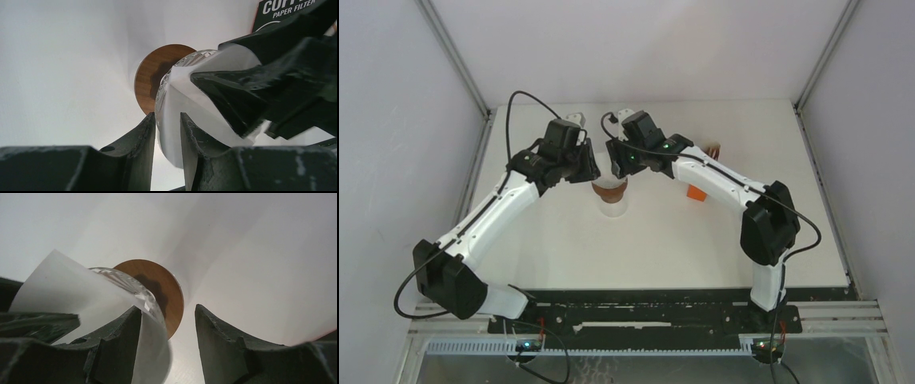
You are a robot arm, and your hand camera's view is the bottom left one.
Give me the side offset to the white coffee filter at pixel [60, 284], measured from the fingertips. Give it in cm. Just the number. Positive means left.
7.0
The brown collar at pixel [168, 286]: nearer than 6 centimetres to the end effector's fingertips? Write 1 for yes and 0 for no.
1
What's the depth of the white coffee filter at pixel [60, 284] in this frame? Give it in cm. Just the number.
11.0
